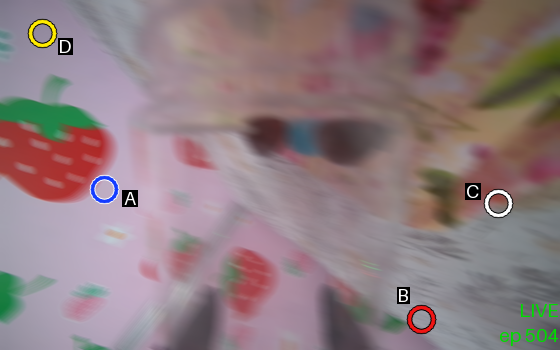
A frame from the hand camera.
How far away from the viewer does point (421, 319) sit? Maybe 0.347 metres.
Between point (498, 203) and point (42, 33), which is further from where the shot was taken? Point (42, 33) sits farther back.
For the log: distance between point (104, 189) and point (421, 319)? About 0.689 metres.
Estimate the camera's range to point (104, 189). 0.445 metres, roughly.
